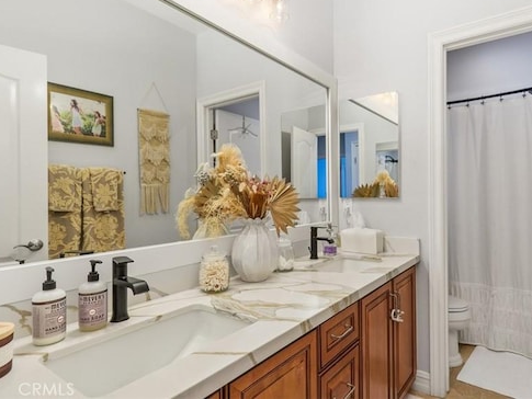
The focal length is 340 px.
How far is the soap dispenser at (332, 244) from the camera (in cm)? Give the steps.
Edge pixels: (330, 223), (330, 256)
Actual size ≈ 19.1 cm
Apparent size = 256 - 223 = 33 px
Depth = focal length × actual size / apparent size = 340 × 19.1 / 33 = 196.8 cm
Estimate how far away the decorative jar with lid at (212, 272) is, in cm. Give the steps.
Edge pixels: (214, 245), (213, 293)
Actual size ≈ 18.3 cm
Apparent size = √((214 - 213)² + (293 - 245)²) = 48 px
Depth = focal length × actual size / apparent size = 340 × 18.3 / 48 = 129.6 cm
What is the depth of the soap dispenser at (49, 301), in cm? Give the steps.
Edge pixels: (49, 266), (49, 345)
Actual size ≈ 19.4 cm
Apparent size = 345 - 266 = 79 px
Depth = focal length × actual size / apparent size = 340 × 19.4 / 79 = 83.5 cm
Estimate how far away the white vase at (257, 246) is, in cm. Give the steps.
Edge pixels: (255, 219), (254, 282)
Actual size ≈ 26.4 cm
Apparent size = √((255 - 254)² + (282 - 219)²) = 63 px
Depth = focal length × actual size / apparent size = 340 × 26.4 / 63 = 142.5 cm
